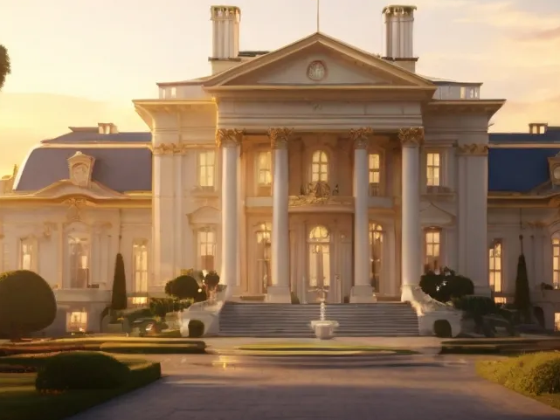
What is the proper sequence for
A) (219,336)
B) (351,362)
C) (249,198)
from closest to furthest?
(351,362), (219,336), (249,198)

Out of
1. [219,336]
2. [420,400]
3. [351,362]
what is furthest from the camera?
[219,336]

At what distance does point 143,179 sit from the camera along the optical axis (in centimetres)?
5802

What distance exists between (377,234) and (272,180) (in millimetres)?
5925

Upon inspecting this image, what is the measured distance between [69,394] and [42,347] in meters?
18.8

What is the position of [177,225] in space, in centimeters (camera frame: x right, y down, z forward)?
(-502, 77, 5480)

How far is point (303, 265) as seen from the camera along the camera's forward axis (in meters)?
53.9

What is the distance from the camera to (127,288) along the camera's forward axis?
56571 millimetres

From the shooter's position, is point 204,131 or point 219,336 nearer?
point 219,336

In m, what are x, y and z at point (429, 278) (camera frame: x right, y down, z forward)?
(6.81, 3.15, 50.43)

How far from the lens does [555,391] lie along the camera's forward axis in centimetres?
1931

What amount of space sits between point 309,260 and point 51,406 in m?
37.8

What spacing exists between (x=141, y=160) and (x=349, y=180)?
1172 cm

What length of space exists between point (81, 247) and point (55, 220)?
1.93 m

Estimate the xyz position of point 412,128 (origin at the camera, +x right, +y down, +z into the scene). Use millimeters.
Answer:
(6088, -3727, 50775)

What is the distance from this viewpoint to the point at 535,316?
55297 millimetres

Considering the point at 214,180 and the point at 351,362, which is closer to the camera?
the point at 351,362

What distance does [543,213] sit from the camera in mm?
56738

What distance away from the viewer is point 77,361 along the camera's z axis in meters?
20.1

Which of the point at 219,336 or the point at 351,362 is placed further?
the point at 219,336

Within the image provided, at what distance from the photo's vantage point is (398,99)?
168 ft

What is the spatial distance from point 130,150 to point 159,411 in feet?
138

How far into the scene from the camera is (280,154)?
5083cm
